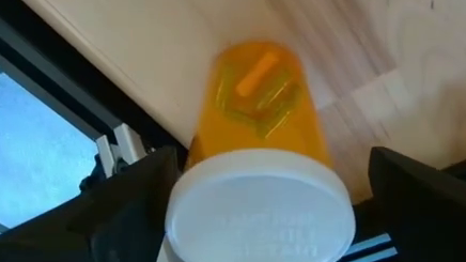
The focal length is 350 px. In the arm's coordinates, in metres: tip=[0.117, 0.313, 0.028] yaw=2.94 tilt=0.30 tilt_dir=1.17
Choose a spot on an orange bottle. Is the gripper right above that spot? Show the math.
Orange bottle: pixel (259, 101)
Spot straight below the gripper: (280, 157)
Error right in the picture ≈ -0.008 m
Error up in the picture ≈ 0.012 m
Picture right, in the arm's axes = (cos(yaw), sin(yaw)) = (cos(2.94), sin(2.94)) = (-0.980, 0.200)
Picture up, in the arm's axes = (-sin(yaw), cos(yaw)) = (-0.200, -0.980)
Move = error right × picture right + error up × picture up = -0.008 × (-0.980, 0.200) + 0.012 × (-0.200, -0.980) = (0.005, -0.013) m
Goal = tip + move = (0.117, 0.313) + (0.005, -0.013) = (0.122, 0.300) m
Length of the move = √(0.005² + (-0.013)²) = 0.014 m
Lined up (within 0.02 m)? 0.014 < 0.02, so yes
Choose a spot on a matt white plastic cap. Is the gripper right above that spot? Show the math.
Matt white plastic cap: pixel (261, 219)
Spot straight below the gripper: (280, 157)
Error right in the picture ≈ -0.006 m
Error up in the picture ≈ 0.013 m (as if seen from straight overhead; perspective puts the point's pixel below the landing spot)
Picture right, in the arm's axes = (cos(yaw), sin(yaw)) = (cos(2.94), sin(2.94)) = (-0.980, 0.200)
Picture up, in the arm's axes = (-sin(yaw), cos(yaw)) = (-0.200, -0.980)
Move = error right × picture right + error up × picture up = -0.006 × (-0.980, 0.200) + 0.013 × (-0.200, -0.980) = (0.003, -0.014) m
Goal = tip + move = (0.117, 0.313) + (0.003, -0.014) = (0.120, 0.299) m
Length of the move = √(0.003² + (-0.014)²) = 0.014 m
Lined up (within 0.02 m)? 0.014 < 0.02, so yes
